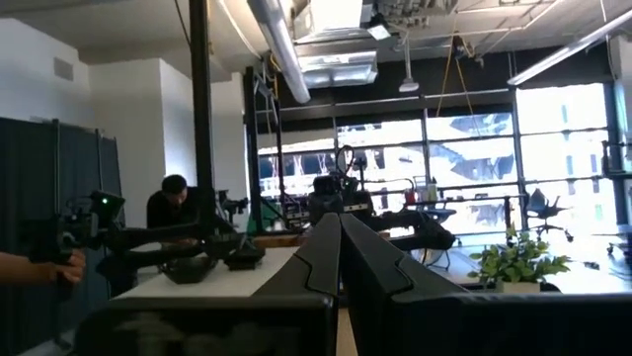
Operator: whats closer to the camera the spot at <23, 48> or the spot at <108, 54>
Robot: the spot at <23, 48>
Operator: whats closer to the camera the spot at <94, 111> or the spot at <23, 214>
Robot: the spot at <23, 214>
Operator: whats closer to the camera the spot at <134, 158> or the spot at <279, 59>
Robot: the spot at <279, 59>
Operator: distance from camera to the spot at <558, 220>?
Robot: around 4.5 m
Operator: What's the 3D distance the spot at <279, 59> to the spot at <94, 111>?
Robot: around 2.7 m
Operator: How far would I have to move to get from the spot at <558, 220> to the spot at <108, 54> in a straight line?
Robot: around 6.5 m
